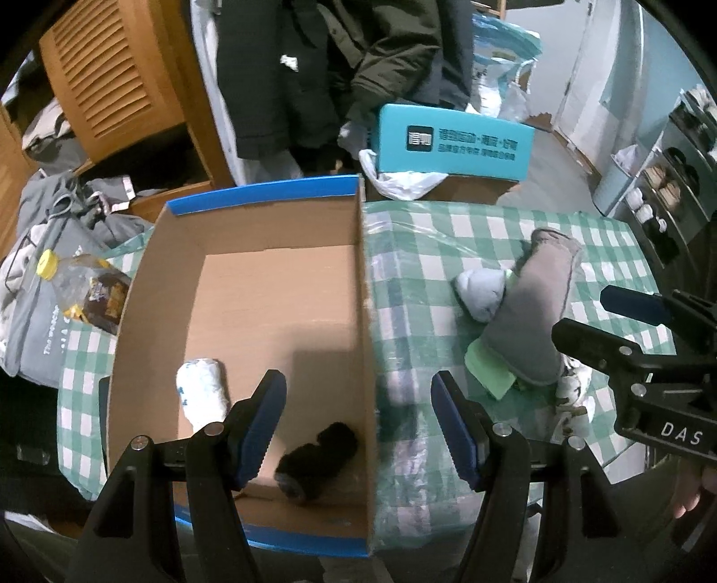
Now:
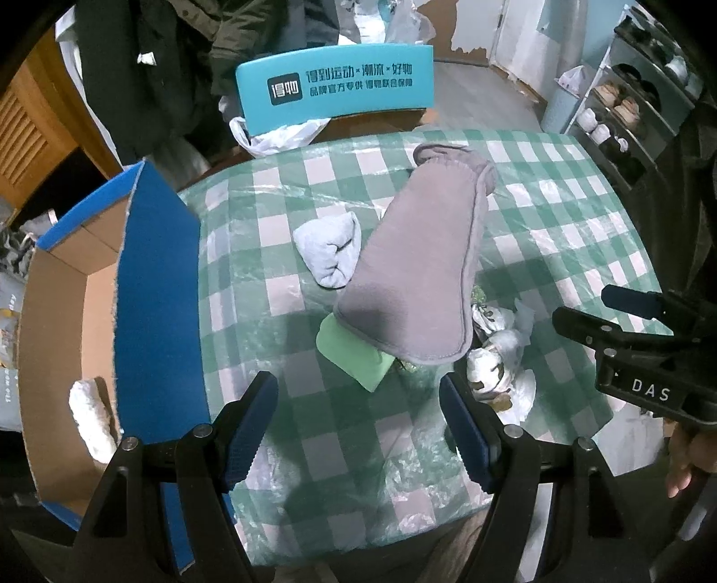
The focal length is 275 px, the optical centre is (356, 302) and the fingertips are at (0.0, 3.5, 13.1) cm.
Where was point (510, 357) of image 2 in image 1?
[584, 384]
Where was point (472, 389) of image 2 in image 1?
[559, 404]
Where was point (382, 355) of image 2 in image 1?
[509, 375]
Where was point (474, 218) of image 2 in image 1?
[569, 288]
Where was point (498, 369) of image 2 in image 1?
[578, 391]
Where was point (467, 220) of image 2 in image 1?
[565, 289]
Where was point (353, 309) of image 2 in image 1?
[500, 340]
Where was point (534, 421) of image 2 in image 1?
[588, 434]
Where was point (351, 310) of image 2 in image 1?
[498, 340]
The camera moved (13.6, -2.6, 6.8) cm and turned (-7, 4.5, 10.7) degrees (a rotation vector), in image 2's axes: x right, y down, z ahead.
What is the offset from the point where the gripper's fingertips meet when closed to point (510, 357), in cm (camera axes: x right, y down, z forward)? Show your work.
In image 1: (584, 384)
Lens distortion: too large to triangulate
Estimated depth ≈ 18.3 cm
Right of the camera ≈ 11.7 cm
Down from the camera ≈ 4.2 cm
From the fingertips = (right, down, depth) - fingertips = (11.7, 4.2, 18.3) - (0.0, 3.5, 13.1) = (11.7, 0.7, 5.2) cm
Would the fingertips close on that exact spot? no
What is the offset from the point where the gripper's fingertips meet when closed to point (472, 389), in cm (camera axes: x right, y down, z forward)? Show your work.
In image 1: (559, 404)
Lens distortion: too large to triangulate
Estimated depth ≈ 18.9 cm
Right of the camera ≈ 8.8 cm
Down from the camera ≈ 6.6 cm
From the fingertips = (right, down, depth) - fingertips = (8.8, 6.6, 18.9) - (0.0, 3.5, 13.1) = (8.8, 3.1, 5.8) cm
Would the fingertips close on that exact spot? no
